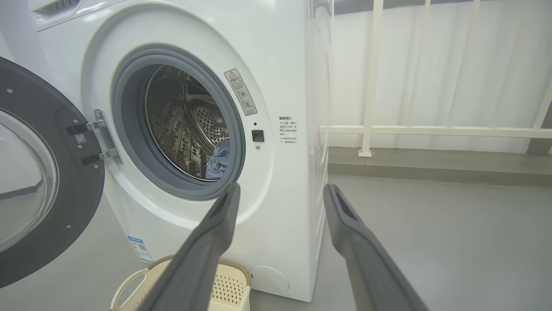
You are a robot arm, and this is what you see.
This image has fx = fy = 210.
> Give the depth of point column 137, row 86 relative to the camera.
(A) 34.4 centimeters (B) 48.3 centimeters (C) 67.9 centimeters
B
> Give the depth of the low step at pixel column 431, row 162 relative to the camera.
(A) 55.5 centimeters (B) 109.4 centimeters (C) 28.2 centimeters (D) 215.7 centimeters
B
> Give the depth of point column 228, row 228 relative to the camera.
(A) 34.1 centimeters (B) 17.3 centimeters (C) 66.9 centimeters (D) 8.8 centimeters
D
> Give the depth of point column 182, row 112 relative to the camera.
(A) 81.5 centimeters (B) 43.1 centimeters
A
